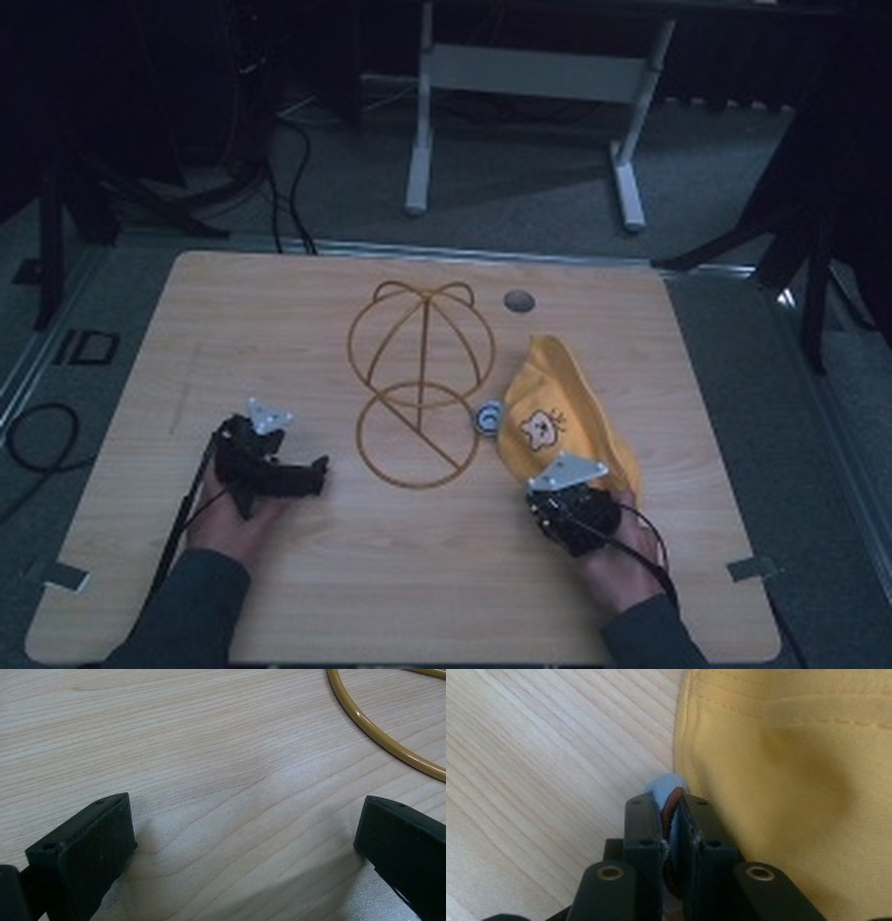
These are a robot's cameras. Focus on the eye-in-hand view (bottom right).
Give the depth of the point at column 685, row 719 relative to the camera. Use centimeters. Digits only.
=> 14.1
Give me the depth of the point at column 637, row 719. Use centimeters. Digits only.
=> 13.8
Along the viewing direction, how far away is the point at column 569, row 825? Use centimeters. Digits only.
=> 11.4
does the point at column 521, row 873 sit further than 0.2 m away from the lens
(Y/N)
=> N.
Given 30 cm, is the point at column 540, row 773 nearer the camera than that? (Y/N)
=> Y.
